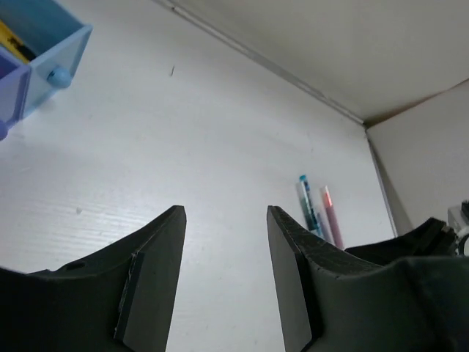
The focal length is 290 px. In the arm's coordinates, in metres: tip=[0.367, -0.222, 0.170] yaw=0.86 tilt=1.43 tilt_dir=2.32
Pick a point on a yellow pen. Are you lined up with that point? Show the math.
Yellow pen: at (15, 45)
Going straight down, the gripper lands at: (121, 266)
Gap right in the image ≈ -0.138 m
Gap up in the image ≈ 0.180 m
Image right, in the arm's axes = (cos(yaw), sin(yaw)) = (cos(0.86), sin(0.86)) = (0.652, 0.758)
Image up, in the arm's axes = (-sin(yaw), cos(yaw)) = (-0.758, 0.652)
Move = gap right × image right + gap up × image up = -0.138 × (0.652, 0.758) + 0.180 × (-0.758, 0.652) = (-0.226, 0.013) m
Target = tip + move = (0.367, -0.222) + (-0.226, 0.013) = (0.141, -0.209) m
Distance to move = √((-0.226)² + 0.013²) = 0.226 m
Lined up (within 0.02 m)? 0.226 ≥ 0.02, so no
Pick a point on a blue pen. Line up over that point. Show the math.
Blue pen: at (311, 221)
Going straight down, the gripper lands at: (121, 266)
Gap right in the image ≈ 0.284 m
Gap up in the image ≈ 0.107 m
Image right, in the arm's axes = (cos(yaw), sin(yaw)) = (cos(0.86), sin(0.86)) = (0.652, 0.758)
Image up, in the arm's axes = (-sin(yaw), cos(yaw)) = (-0.758, 0.652)
Move = gap right × image right + gap up × image up = 0.284 × (0.652, 0.758) + 0.107 × (-0.758, 0.652) = (0.104, 0.285) m
Target = tip + move = (0.367, -0.222) + (0.104, 0.285) = (0.471, 0.063) m
Distance to move = √(0.104² + 0.285²) = 0.303 m
Already lined up (within 0.02 m)? 0.303 ≥ 0.02, so no
